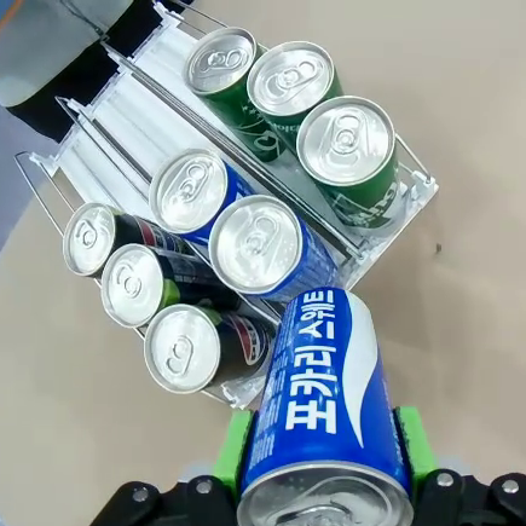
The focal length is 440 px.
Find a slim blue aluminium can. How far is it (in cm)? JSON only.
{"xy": [323, 504], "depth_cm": 10.6}
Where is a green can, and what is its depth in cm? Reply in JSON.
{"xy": [292, 79], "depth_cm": 22.8}
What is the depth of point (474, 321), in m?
0.33
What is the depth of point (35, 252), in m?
0.44
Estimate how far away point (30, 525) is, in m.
0.41
